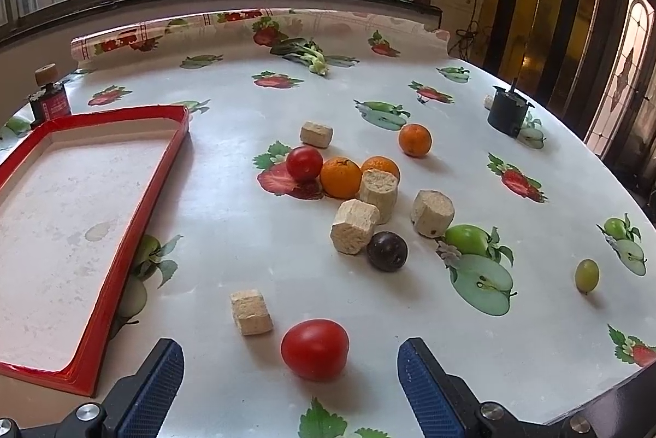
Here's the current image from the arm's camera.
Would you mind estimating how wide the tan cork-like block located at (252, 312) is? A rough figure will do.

2 centimetres

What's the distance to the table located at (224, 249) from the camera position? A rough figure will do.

23 centimetres

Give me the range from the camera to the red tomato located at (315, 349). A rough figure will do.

16 centimetres

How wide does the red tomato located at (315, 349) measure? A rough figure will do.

3 centimetres

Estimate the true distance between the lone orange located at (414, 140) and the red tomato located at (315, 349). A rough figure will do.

26 centimetres

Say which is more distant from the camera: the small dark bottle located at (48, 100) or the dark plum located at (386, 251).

the small dark bottle

